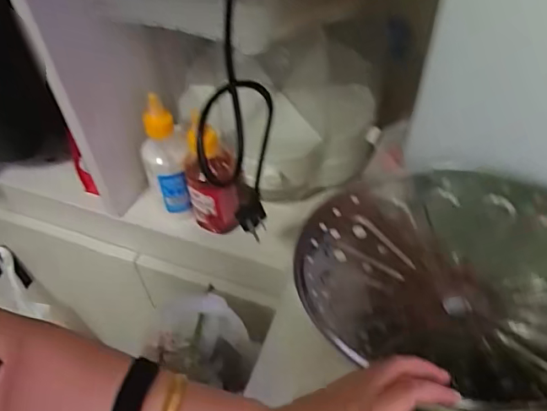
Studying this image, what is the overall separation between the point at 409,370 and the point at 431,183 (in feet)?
0.519

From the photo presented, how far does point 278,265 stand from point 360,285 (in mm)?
163

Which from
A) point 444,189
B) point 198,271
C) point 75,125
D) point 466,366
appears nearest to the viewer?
point 444,189

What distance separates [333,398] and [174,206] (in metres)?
0.326

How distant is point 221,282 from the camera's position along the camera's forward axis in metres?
0.700

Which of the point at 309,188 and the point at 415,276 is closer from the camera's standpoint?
the point at 415,276

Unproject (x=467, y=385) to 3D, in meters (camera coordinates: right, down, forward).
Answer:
(0.185, 0.171, 0.498)

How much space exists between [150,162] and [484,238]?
1.185 ft

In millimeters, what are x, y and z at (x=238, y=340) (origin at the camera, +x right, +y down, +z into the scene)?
(-43, 165, 638)

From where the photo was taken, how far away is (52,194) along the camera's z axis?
2.282 ft

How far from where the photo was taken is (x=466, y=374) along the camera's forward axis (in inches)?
19.30

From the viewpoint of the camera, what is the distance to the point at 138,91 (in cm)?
57.6

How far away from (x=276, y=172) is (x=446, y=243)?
0.238m

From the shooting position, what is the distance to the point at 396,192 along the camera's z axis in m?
0.388

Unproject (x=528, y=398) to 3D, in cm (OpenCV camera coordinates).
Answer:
(23.5, 17.8, 48.3)

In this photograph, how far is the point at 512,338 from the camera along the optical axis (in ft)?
1.449

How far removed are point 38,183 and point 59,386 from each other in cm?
39.7

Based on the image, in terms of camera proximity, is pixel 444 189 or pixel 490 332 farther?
pixel 490 332

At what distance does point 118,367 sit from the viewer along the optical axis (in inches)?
15.24

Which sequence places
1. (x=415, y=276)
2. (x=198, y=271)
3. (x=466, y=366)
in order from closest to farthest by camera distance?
(x=415, y=276) < (x=466, y=366) < (x=198, y=271)

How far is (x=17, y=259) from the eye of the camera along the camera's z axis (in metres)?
0.860

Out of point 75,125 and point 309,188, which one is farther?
point 309,188

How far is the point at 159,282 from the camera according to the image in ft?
2.377
